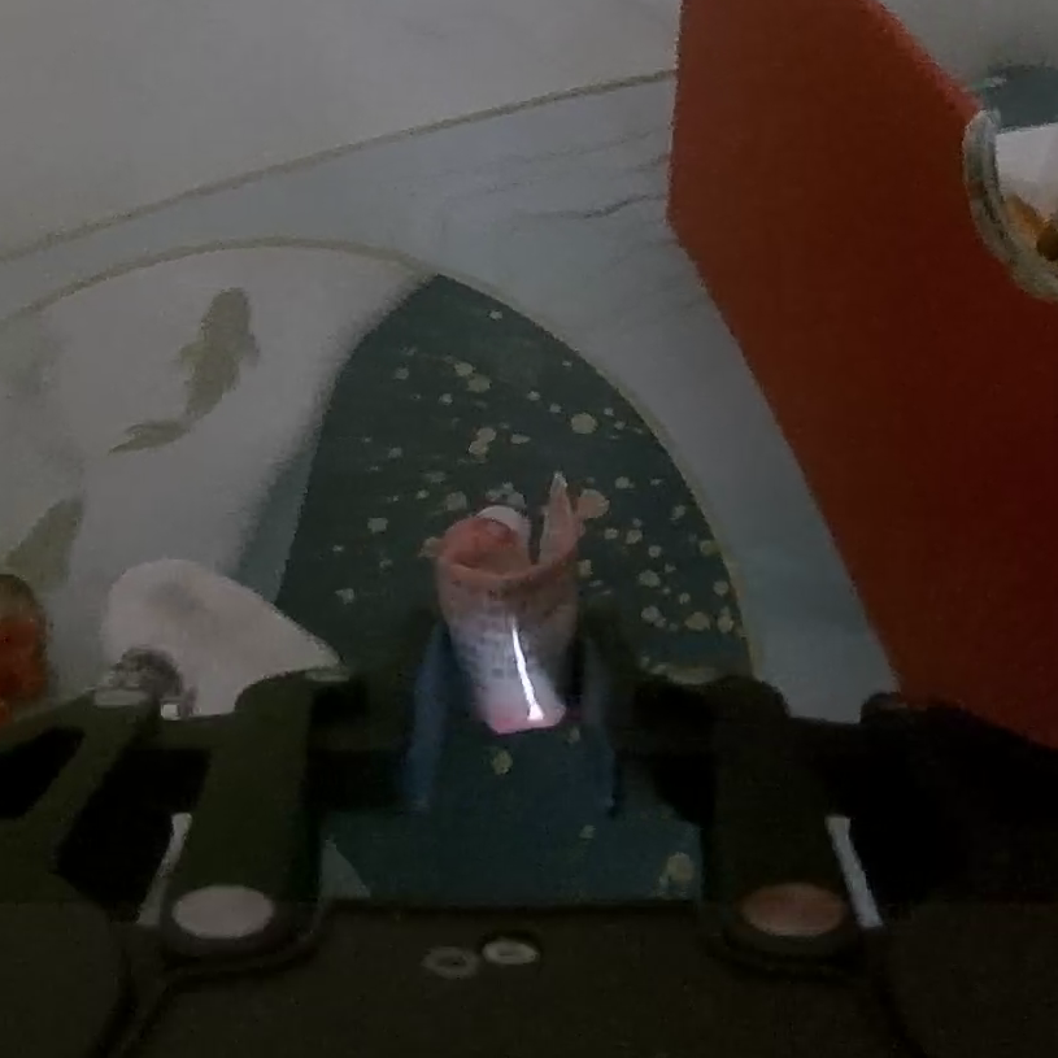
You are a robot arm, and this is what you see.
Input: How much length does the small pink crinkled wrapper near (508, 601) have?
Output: 3.4 centimeters
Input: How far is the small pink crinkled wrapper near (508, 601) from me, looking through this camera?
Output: 13.2 centimeters
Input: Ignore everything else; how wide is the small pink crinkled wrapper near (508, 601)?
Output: 2.0 centimeters
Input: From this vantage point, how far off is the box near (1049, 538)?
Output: 11.7 centimeters
